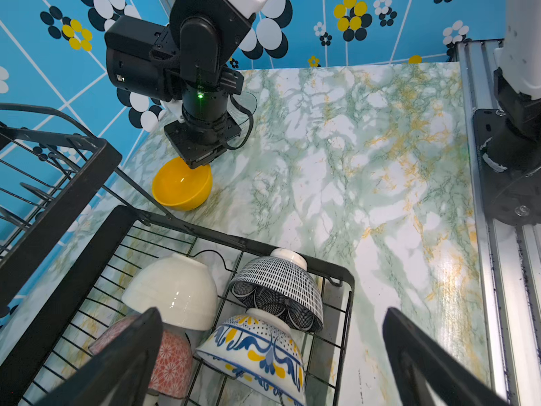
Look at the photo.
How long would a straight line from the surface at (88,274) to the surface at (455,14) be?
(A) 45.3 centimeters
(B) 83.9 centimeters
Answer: B
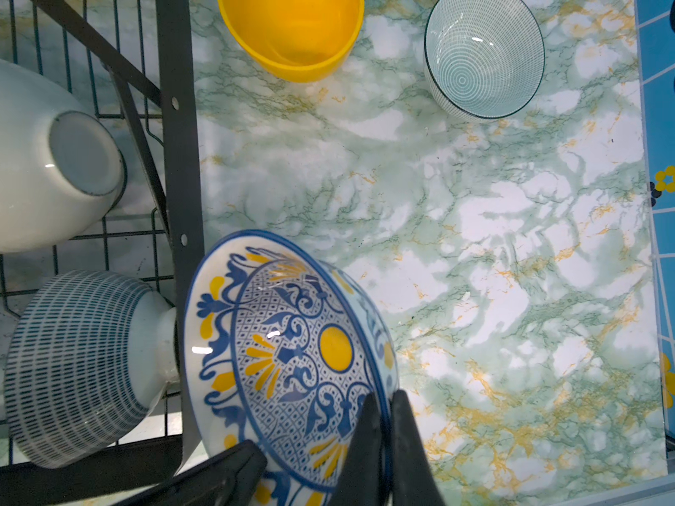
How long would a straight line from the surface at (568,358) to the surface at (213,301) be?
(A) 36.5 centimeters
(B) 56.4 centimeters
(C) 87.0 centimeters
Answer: A
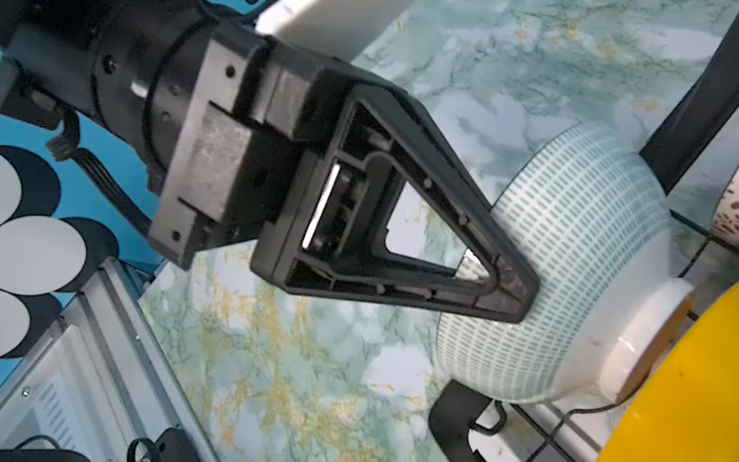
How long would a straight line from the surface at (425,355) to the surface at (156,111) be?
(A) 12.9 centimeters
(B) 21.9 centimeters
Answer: B
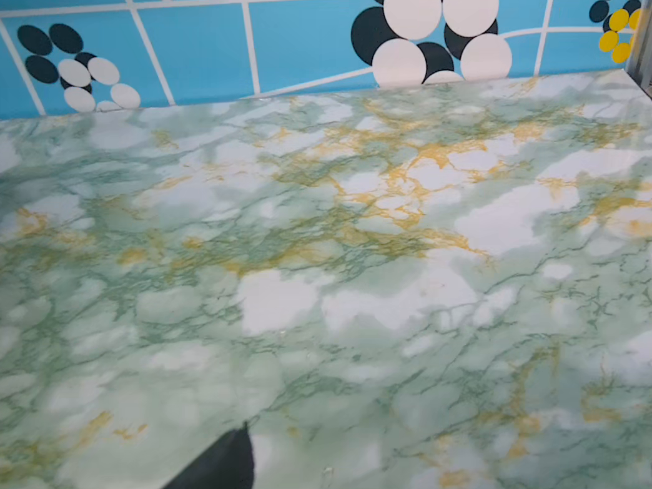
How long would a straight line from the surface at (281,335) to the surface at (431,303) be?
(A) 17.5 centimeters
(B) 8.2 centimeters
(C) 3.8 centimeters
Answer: B
